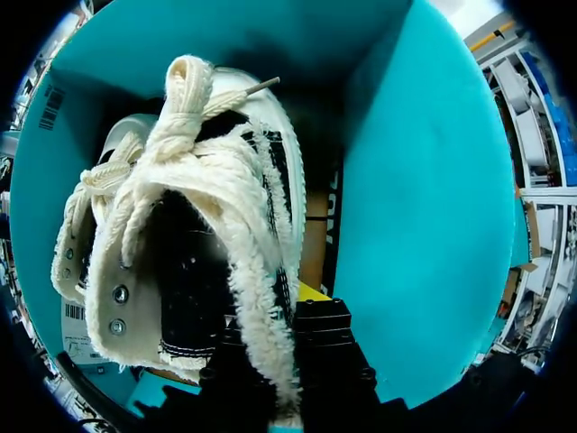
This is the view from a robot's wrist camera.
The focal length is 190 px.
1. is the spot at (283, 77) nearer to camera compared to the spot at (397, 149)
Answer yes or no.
No
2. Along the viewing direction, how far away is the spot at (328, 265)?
0.160 m or so.
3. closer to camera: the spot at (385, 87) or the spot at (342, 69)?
It's the spot at (385, 87).
